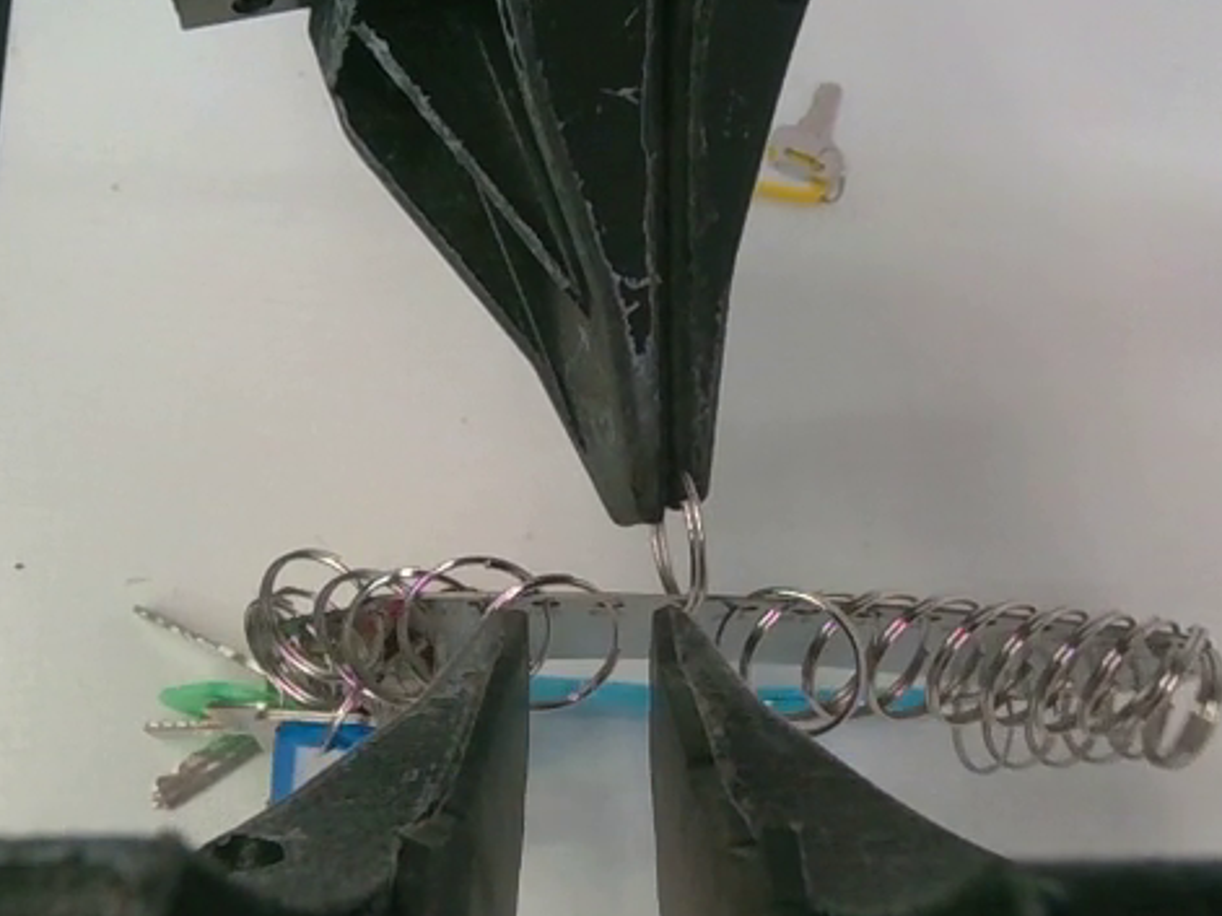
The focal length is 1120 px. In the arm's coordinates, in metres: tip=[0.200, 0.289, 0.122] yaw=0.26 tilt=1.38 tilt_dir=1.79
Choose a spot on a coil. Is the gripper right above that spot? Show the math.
Coil: at (1062, 686)
Where the gripper would land: (565, 670)
Offset right in the picture ≈ 0.082 m
Offset up in the picture ≈ 0.003 m
Picture right, in the arm's axes = (cos(yaw), sin(yaw)) = (cos(0.26), sin(0.26)) = (0.966, 0.257)
Picture up, in the arm's axes = (-sin(yaw), cos(yaw)) = (-0.257, 0.966)
Move = offset right × picture right + offset up × picture up = 0.082 × (0.966, 0.257) + 0.003 × (-0.257, 0.966) = (0.078, 0.024) m
New position = tip + move = (0.200, 0.289) + (0.078, 0.024) = (0.278, 0.313) m
Distance to move = √(0.078² + 0.024²) = 0.082 m
Lined up (within 0.02 m)? 0.082 ≥ 0.02, so no
